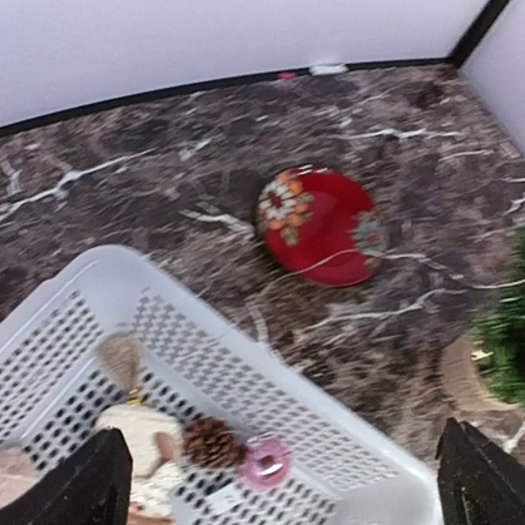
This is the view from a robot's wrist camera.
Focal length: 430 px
1. Imagine arms parked at each side of the frame. Which arm, right or left, would need to stretch more to reach the white perforated basket @ (33,390)?
[A] left
[B] right
B
2. If the gripper slid straight sideways into the pine cone, which side of the pine cone, as the camera sees it, would not take the hit, right or left?
[A] left
[B] right
A
